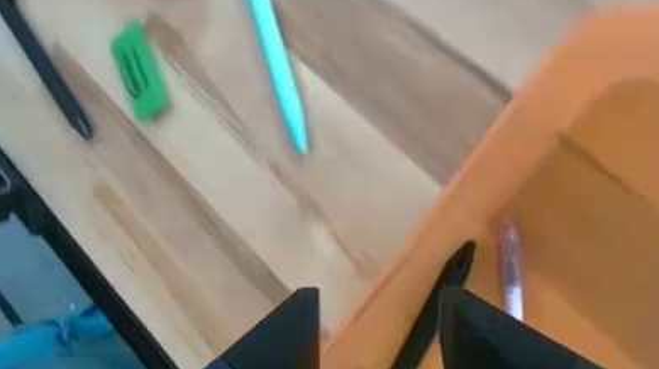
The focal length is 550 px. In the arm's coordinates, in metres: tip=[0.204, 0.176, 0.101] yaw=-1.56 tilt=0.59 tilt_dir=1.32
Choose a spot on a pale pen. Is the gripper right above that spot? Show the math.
Pale pen: pixel (510, 276)
Spot straight below the gripper: (530, 212)
Gap right in the picture ≈ -0.004 m
Gap up in the picture ≈ -0.024 m
Picture right, in the arm's axes = (cos(yaw), sin(yaw)) = (cos(-1.56), sin(-1.56)) = (0.011, -1.000)
Picture up, in the arm's axes = (-sin(yaw), cos(yaw)) = (1.000, 0.011)
Move = gap right * picture right + gap up * picture up = -0.004 * (0.011, -1.000) + (-0.024) * (1.000, 0.011) = (-0.024, 0.004) m
New position = tip + move = (0.204, 0.176) + (-0.024, 0.004) = (0.180, 0.180) m
Length of the move = sqrt((-0.024)^2 + 0.004^2) = 0.024 m
Lined up (within 0.02 m)? 0.024 >= 0.02, so no
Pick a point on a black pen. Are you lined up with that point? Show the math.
Black pen: pixel (400, 368)
Spot straight below the gripper: (530, 212)
Gap right in the picture ≈ -0.047 m
Gap up in the picture ≈ -0.071 m
Picture right, in the arm's axes = (cos(yaw), sin(yaw)) = (cos(-1.56), sin(-1.56)) = (0.011, -1.000)
Picture up, in the arm's axes = (-sin(yaw), cos(yaw)) = (1.000, 0.011)
Move = gap right * picture right + gap up * picture up = -0.047 * (0.011, -1.000) + (-0.071) * (1.000, 0.011) = (-0.072, 0.046) m
New position = tip + move = (0.204, 0.176) + (-0.072, 0.046) = (0.132, 0.222) m
Length of the move = sqrt((-0.072)^2 + 0.046^2) = 0.085 m
Lined up (within 0.02 m)? 0.085 >= 0.02, so no
